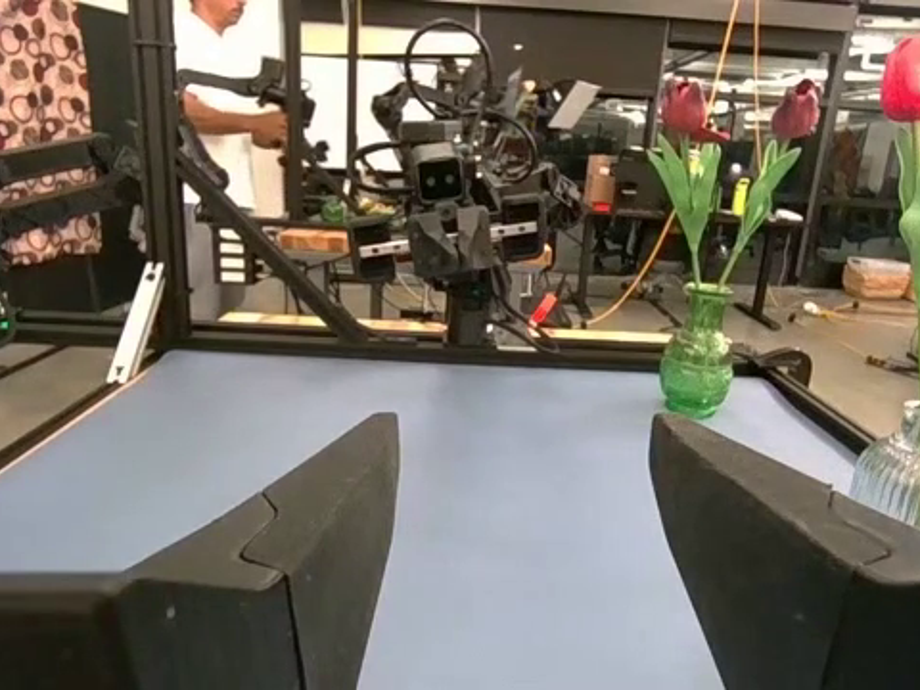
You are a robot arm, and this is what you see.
Q1. i need the depth for the red tulip at pixel (x=917, y=64)
1: 89.0 cm
2: 34.8 cm
3: 55.6 cm
A1. 2

Q2. up or down in the cam view to aim at the red tulip at pixel (x=917, y=64)
1: down
2: up
A2. 2

Q3. Which way should I jog the tool to line it up with the red tulip at pixel (x=917, y=64), left or right?
1: right
2: left
A3. 1

